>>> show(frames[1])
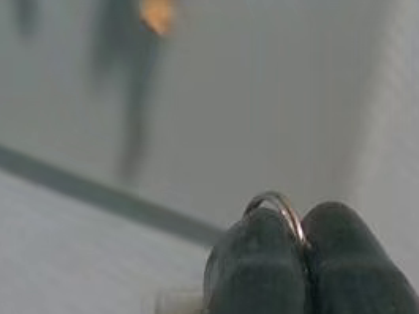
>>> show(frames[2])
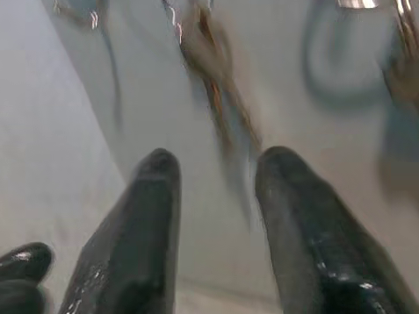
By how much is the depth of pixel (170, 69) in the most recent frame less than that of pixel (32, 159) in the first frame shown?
9.5 centimeters
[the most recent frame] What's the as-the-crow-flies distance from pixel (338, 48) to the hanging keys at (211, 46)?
5.0 centimeters
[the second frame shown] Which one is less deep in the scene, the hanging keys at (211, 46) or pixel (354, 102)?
pixel (354, 102)
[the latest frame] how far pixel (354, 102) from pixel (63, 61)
18.4 centimeters
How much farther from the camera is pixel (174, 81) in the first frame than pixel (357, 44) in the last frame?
10.4 centimeters
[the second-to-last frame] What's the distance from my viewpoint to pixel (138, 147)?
22.7 centimeters
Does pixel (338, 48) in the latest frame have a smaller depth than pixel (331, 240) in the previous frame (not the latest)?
no
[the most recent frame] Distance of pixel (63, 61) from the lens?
22.5 centimeters
